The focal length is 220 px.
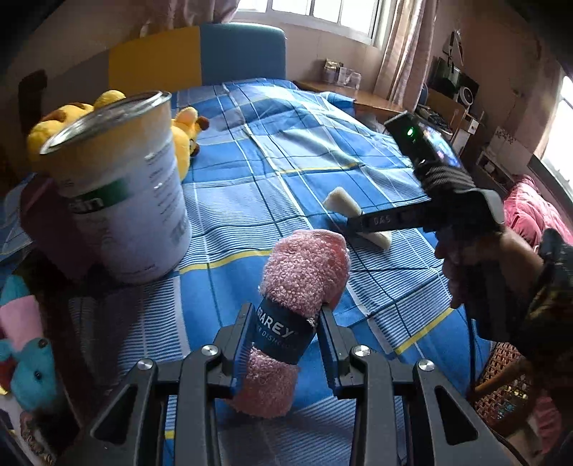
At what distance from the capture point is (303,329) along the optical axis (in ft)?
0.364

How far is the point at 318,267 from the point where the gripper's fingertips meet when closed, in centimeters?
3.3

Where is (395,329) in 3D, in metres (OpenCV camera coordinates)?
(0.114, 0.082, 0.196)

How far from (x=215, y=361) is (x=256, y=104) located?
59.4 cm

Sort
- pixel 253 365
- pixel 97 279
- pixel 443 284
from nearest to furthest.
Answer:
1. pixel 253 365
2. pixel 97 279
3. pixel 443 284

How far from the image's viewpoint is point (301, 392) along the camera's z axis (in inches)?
6.01

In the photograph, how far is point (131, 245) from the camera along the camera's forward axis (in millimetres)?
159

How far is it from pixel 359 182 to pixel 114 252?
0.375 m

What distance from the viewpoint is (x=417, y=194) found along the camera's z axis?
370 mm

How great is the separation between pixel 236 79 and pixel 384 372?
38.67 inches

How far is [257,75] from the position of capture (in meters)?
0.699

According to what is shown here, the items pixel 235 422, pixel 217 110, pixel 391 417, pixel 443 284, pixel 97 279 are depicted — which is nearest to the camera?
pixel 391 417

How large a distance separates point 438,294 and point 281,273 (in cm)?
23.3

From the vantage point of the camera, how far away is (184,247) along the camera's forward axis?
0.225 meters

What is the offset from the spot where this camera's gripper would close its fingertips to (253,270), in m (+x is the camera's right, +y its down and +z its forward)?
(-0.032, -0.014, 0.096)

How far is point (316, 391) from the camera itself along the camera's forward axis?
6.06 inches

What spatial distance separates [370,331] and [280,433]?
127 mm

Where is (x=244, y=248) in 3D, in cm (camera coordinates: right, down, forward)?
(-4.4, -0.2, 24.2)

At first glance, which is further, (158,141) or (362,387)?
(158,141)

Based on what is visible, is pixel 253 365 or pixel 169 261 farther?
pixel 169 261

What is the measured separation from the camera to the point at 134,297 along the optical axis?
0.186m

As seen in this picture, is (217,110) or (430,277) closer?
(430,277)

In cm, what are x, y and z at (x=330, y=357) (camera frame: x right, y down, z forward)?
(1.8, 4.1, 7.6)

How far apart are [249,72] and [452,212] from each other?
0.933 m

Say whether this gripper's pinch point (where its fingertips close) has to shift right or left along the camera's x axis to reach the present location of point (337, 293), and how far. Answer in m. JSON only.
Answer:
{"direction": "right", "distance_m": 0.030}

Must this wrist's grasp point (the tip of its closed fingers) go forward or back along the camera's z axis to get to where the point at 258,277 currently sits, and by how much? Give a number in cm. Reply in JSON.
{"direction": "forward", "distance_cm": 9.1}

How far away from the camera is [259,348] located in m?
0.112
